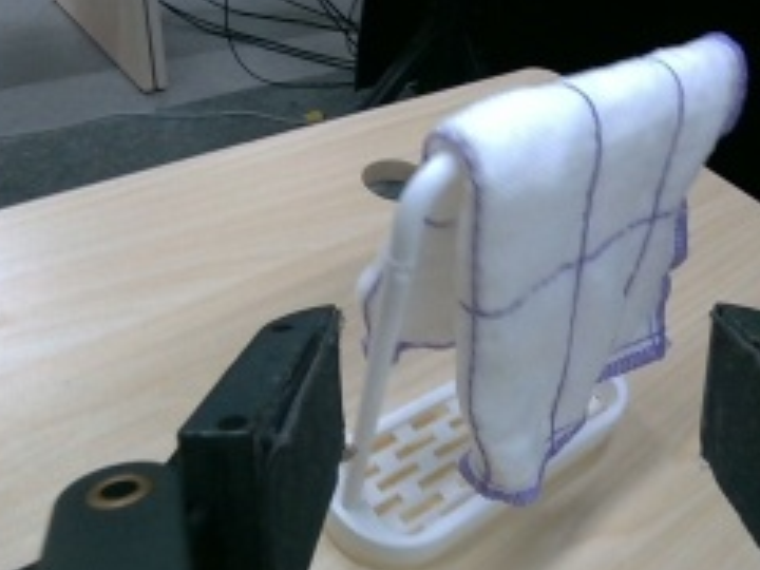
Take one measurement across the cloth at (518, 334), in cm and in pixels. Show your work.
True size ≈ 14.4 cm
Opposite edges: (472, 485), (600, 67)
Size in pixels = √((600 - 472)² + (485 - 67)²) = 437 px
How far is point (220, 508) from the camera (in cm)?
6.1
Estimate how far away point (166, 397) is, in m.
0.322
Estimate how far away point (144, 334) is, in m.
0.344
